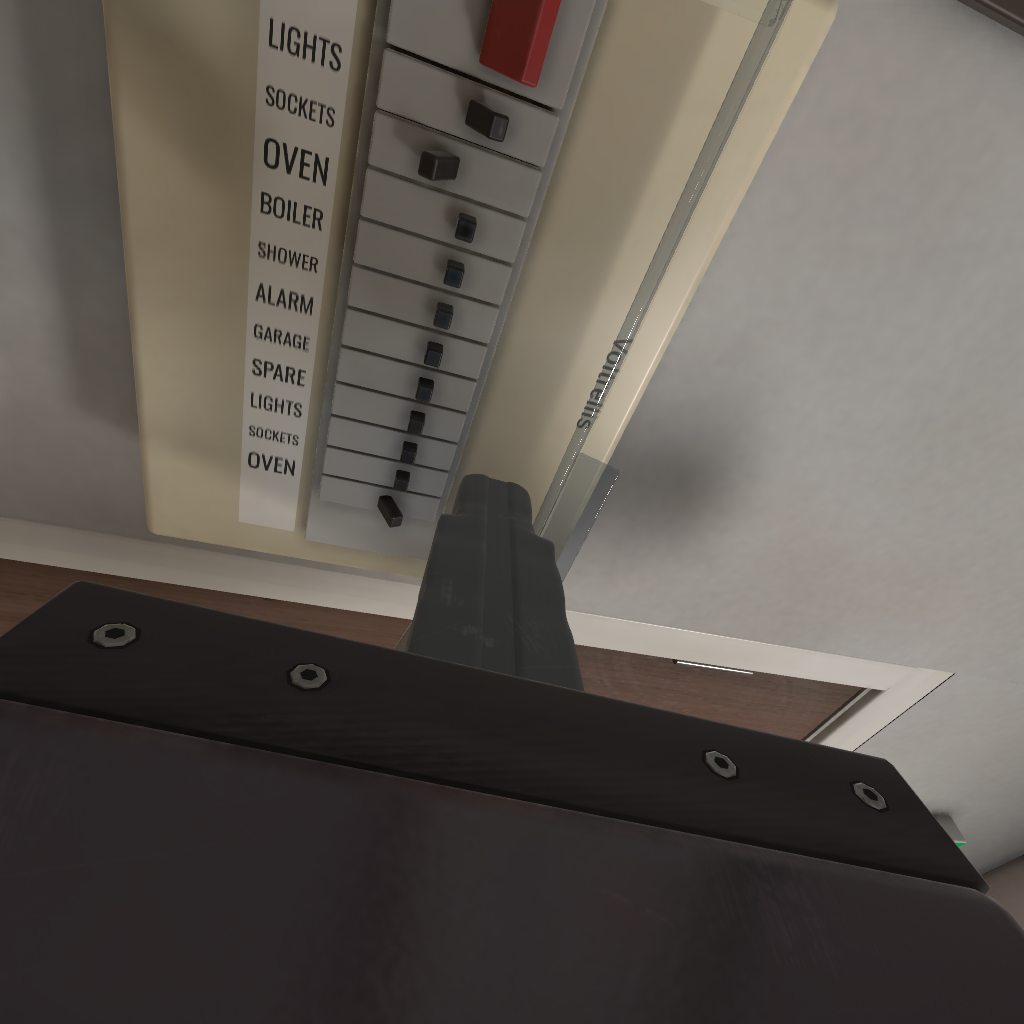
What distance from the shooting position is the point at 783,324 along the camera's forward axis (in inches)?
14.01

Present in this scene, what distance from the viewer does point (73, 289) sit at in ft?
1.032

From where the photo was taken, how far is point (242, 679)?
0.205 ft

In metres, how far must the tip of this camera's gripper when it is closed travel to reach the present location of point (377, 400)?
0.117

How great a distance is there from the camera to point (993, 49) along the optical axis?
0.275 m

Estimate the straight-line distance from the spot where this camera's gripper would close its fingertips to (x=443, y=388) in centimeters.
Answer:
10.7

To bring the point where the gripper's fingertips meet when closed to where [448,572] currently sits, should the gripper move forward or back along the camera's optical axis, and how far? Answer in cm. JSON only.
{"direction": "back", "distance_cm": 6.8}

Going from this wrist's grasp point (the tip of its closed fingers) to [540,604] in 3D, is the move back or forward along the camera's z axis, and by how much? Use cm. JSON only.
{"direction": "back", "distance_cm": 6.9}

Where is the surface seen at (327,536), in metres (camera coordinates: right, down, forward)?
(-0.105, 0.014, 0.334)

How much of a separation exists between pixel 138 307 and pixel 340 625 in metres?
0.337

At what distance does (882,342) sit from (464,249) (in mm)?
285

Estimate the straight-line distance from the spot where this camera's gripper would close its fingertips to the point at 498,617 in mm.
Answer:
79

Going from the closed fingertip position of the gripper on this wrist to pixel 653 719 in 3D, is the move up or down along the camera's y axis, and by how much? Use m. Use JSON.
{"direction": "down", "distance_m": 0.027}

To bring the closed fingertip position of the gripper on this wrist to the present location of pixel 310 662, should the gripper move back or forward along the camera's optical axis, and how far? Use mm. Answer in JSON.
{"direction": "back", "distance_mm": 118}

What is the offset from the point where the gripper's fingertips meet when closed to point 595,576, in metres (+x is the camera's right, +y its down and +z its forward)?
(0.077, 0.053, 0.302)

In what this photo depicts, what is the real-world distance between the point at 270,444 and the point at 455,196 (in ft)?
0.503

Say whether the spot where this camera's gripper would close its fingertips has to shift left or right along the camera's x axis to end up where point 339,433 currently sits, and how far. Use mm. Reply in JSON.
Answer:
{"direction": "left", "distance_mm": 76}

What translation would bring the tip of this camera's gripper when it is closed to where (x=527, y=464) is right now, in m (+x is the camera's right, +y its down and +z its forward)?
(0.016, -0.026, 0.133)

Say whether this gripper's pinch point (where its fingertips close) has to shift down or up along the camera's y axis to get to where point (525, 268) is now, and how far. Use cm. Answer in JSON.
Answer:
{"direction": "up", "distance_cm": 10.5}

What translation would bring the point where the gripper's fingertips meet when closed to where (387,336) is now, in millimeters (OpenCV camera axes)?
(-47, -77, 69)
